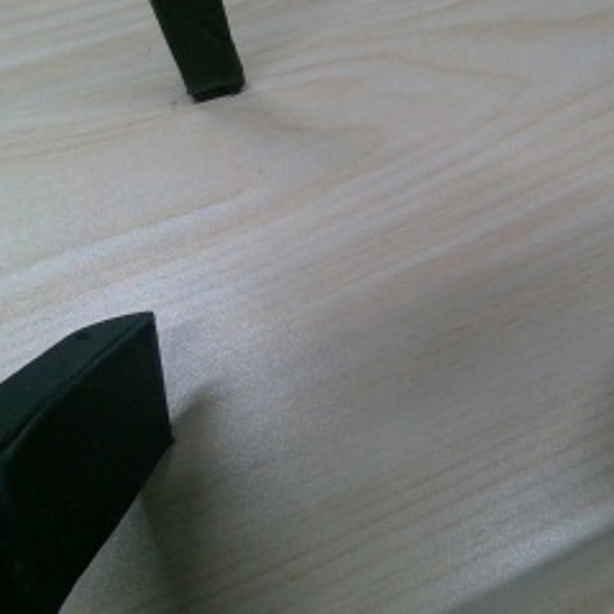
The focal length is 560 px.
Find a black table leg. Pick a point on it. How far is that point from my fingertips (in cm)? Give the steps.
Where the fingertips would meet: at (431, 344), depth ≈ 11.4 cm
Black table leg: at (198, 47), depth ≈ 12.4 cm
Ahead = object depth − fingertip depth = 12.4 − 11.4 = 1.0 cm
Right of the fingertips ≈ -5.1 cm
Down from the fingertips ≈ -6.6 cm
Distance = √(ahead² + right² + down²) = √(1.0² + (-5.1)² + (-6.6)²) = 8.4 cm
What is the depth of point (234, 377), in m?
0.105
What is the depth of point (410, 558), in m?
0.091
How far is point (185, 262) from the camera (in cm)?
11.6
